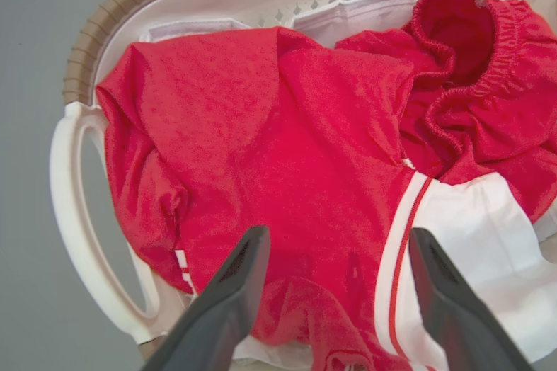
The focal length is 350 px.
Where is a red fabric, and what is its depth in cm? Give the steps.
Position in the image: (480, 47)
Edge pixels: (419, 0), (551, 202)
Apparent size = √((551 - 419)² + (202 - 0)²) = 241 px
True size ≈ 15.8 cm
Distance = focal length · true size / apparent size = 350 · 15.8 / 241 = 22.9 cm
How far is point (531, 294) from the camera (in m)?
0.176
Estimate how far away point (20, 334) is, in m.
0.285
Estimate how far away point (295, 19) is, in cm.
22.4
